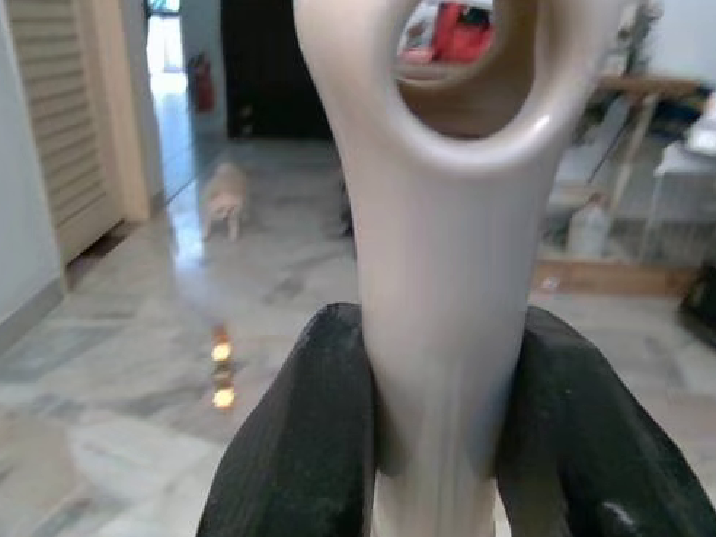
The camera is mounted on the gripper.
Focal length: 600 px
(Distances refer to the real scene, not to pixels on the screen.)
Distance of pixel (393, 281) relative to pixel (424, 472)? Use a full sentence.
The direct distance between pixel (424, 472) and pixel (393, 281) works out to 3.2 cm.
Depth to pixel (393, 281), please. Tell me briefly.
Pixel (393, 281) lies at roughly 6.7 cm from the camera.
For the log: distance between pixel (425, 453) and pixel (338, 393)? Use a full sentence.
In the real scene, pixel (425, 453) and pixel (338, 393) are separated by 1.9 cm, point to point.
Tell me the distance between the camera and pixel (424, 472). Tell me briefly.
Pixel (424, 472) lies at roughly 8.3 cm from the camera.
